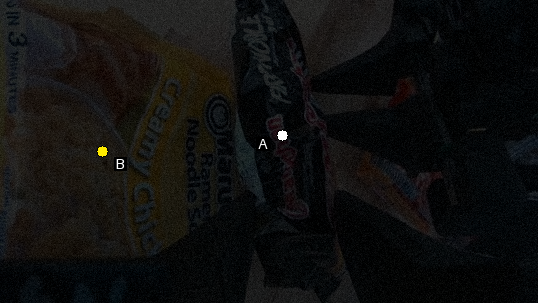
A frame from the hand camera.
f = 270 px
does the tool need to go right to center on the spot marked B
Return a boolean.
False
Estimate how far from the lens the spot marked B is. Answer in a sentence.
From the lens, the spot marked B is about 89 mm away.
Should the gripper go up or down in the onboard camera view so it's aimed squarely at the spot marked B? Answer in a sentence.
To be aimed dead at the spot marked B, I should move in my camera view up.
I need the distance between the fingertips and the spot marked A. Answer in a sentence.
The gap between the jaw tips and the spot marked A is about 29 mm.
